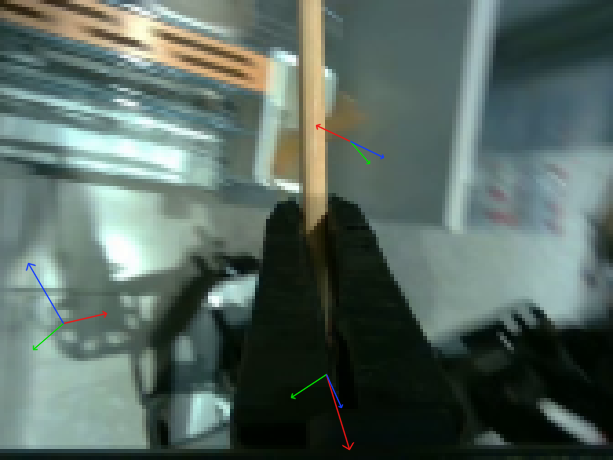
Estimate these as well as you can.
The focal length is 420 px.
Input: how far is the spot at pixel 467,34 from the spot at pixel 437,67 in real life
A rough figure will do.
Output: They're about 4 centimetres apart.
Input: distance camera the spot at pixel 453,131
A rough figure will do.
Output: 37 centimetres, roughly.
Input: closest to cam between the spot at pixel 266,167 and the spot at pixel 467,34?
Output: Pretty sure it's the spot at pixel 467,34.
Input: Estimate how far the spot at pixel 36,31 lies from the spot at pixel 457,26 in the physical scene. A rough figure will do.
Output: Estimated: 41 centimetres.
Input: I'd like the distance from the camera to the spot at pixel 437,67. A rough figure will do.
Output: 40 centimetres from the camera.
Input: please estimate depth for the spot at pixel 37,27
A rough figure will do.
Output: That's 40 centimetres.
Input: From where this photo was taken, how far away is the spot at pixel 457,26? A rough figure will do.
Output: Depth: 38 centimetres.
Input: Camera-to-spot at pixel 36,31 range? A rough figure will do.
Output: Roughly 40 centimetres.
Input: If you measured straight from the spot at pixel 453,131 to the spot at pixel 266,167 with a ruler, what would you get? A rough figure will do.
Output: It comes to 22 centimetres.
